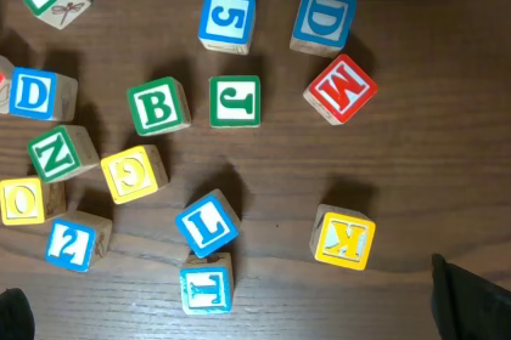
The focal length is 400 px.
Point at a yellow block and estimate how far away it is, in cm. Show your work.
Position in the image: (347, 230)
Edge pixels: (320, 234), (370, 247)
Size in the image = sqrt((370 - 320)**2 + (247 - 234)**2) = 52 px
Physical size ~ 3.0 cm
Distance from the camera = focal length * physical size / size in the image = 400 * 3.0 / 52 = 23.1 cm
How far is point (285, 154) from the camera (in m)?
0.264
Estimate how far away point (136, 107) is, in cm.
24.2
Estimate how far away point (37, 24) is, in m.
0.276
